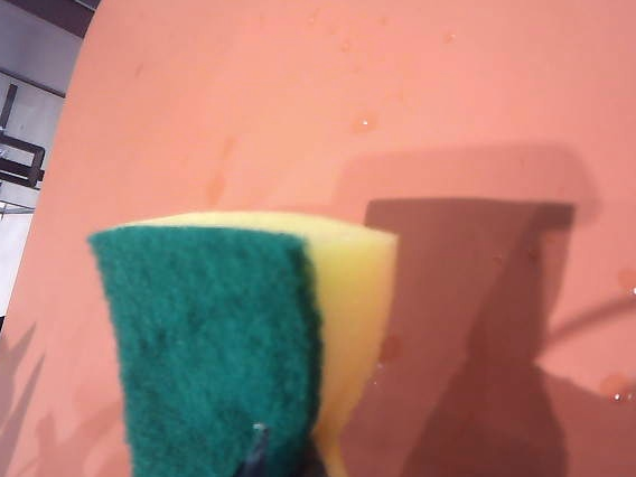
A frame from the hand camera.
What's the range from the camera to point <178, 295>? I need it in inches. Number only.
4.0
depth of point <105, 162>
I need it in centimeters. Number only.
37.8
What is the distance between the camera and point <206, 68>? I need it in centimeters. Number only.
30.2
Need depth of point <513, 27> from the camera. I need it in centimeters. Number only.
16.2
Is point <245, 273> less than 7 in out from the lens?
Yes.
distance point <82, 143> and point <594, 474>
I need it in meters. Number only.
0.418
